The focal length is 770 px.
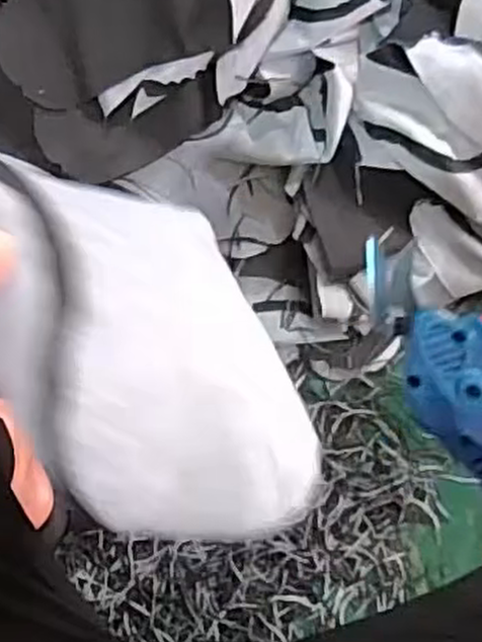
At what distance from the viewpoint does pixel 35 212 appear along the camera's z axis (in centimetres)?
27.2

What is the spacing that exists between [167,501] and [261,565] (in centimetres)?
47.5

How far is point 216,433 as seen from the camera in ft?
1.047

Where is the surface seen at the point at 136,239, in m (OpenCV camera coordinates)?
(-0.045, -0.034, 0.324)

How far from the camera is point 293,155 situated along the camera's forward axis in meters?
0.727

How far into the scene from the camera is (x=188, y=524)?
1.013ft

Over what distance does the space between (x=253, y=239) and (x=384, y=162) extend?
13.6cm

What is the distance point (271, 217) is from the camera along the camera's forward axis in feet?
2.478

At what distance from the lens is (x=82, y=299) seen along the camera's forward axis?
27.3cm

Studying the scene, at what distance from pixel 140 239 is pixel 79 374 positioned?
82 millimetres

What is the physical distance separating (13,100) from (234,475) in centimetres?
50.0

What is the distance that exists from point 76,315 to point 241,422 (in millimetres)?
98

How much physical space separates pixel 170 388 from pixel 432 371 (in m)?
0.097

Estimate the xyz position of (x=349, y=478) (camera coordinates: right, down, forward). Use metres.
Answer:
(0.101, 0.153, 0.771)

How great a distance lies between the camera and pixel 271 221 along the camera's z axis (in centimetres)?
75.5

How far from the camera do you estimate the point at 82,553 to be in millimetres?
719

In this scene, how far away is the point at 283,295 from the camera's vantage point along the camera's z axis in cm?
77.0

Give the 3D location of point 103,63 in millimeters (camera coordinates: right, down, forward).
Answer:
(-126, -234, 694)

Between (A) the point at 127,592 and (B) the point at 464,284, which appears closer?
(A) the point at 127,592
